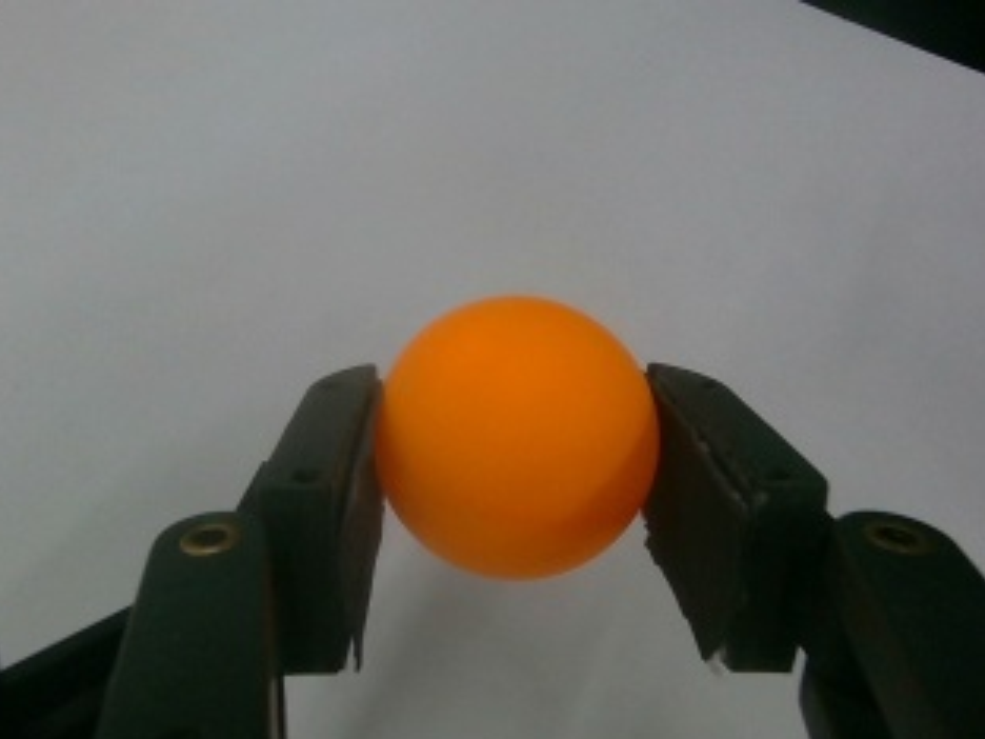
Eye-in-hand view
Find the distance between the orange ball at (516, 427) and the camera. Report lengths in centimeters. From the viewpoint of this photo, the orange ball at (516, 427) is 7.1 cm away.
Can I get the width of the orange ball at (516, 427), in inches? In reality, the orange ball at (516, 427) is 1.3 in wide.
